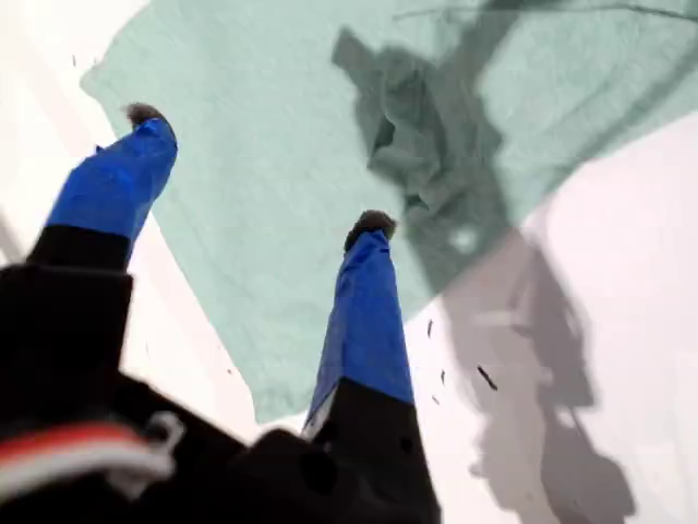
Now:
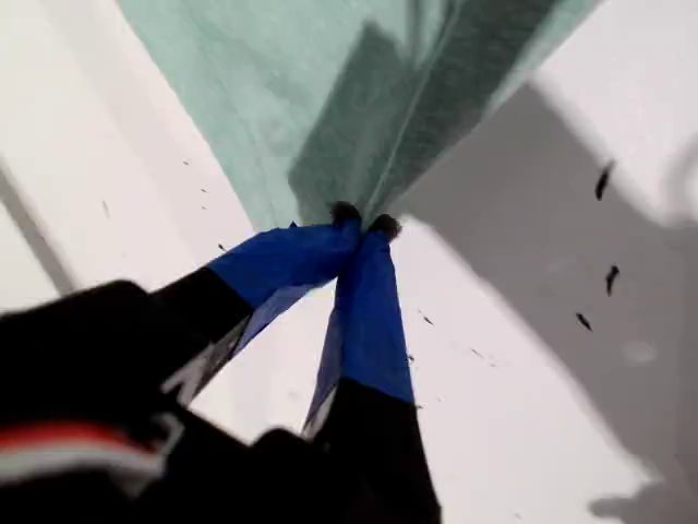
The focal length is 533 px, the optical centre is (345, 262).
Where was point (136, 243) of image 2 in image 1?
[151, 357]
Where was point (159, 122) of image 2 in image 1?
[179, 279]
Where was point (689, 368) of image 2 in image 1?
[477, 394]
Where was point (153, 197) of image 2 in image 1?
[169, 324]
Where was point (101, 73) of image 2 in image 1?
[142, 251]
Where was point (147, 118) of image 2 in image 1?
[171, 277]
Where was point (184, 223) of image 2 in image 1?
[190, 340]
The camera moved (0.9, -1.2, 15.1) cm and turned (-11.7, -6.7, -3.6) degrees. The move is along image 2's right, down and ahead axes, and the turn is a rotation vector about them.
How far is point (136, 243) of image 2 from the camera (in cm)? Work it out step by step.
Match in image 1: (151, 357)
Lens distortion: small
Corrected for the turn = (151, 357) rotated by (11.7, 6.7, 3.6) degrees = (219, 236)
Shift in x = 219 - 136 = 83 px
Pixels from centre = 219 - 345 = -126 px
Depth = (focal length × move right - pixels from centre × move ahead) / shift = (533 × 0.9 - (-126) × 15.1) / 83 = (479.7 - (-1902.6)) / 83 = 2382.3 / 83 = 28.7 cm
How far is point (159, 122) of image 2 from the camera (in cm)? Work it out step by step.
Match in image 1: (179, 279)
Lens distortion: small
Corrected for the turn = (179, 279) rotated by (11.7, 6.7, 3.6) degrees = (246, 162)
Shift in x = 246 - 159 = 87 px
Pixels from centre = 246 - 345 = -99 px
Depth = (focal length × move right - pixels from centre × move ahead) / shift = (533 × 0.9 - (-99) × 15.1) / 87 = (479.7 - (-1494.9)) / 87 = 1974.6 / 87 = 22.7 cm
